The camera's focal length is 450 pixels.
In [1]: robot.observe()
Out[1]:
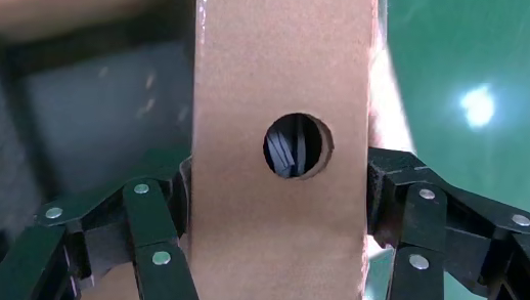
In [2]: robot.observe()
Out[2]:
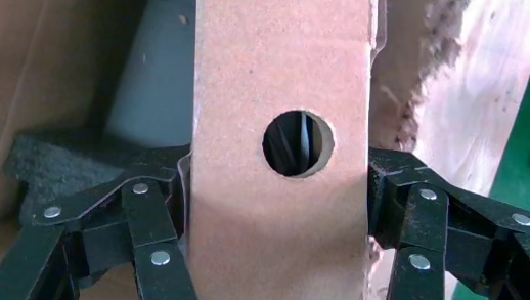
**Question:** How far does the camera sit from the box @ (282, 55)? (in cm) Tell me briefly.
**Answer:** Measured from the camera, the box @ (282, 55) is 12.4 cm away.

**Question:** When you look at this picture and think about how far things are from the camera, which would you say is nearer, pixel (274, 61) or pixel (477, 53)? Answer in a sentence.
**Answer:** Looking at pixel (274, 61) and pixel (477, 53), the camera sits closer to pixel (274, 61).

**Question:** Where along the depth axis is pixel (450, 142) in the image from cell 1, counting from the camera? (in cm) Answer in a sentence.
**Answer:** The estimated depth of pixel (450, 142) in the image from cell 1 from the camera is 59.3 cm.

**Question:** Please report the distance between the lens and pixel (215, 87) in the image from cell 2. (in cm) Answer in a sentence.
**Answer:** The camera's distance to pixel (215, 87) in the image from cell 2 comes out to 12.3 cm.

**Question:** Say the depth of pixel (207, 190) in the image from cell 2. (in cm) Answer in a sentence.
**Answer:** Pixel (207, 190) in the image from cell 2 sits 12.4 cm from the camera.

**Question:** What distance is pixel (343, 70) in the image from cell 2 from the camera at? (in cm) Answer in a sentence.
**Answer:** The depth of pixel (343, 70) in the image from cell 2 is 12.5 cm.

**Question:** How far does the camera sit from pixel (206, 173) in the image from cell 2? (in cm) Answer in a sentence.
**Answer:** Looking through the camera, pixel (206, 173) in the image from cell 2 is about 12.4 cm away.

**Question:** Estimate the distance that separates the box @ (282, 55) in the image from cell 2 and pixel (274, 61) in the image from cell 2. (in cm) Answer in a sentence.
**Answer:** The segment joining the box @ (282, 55) in the image from cell 2 and pixel (274, 61) in the image from cell 2 has a length of 0.3 cm.

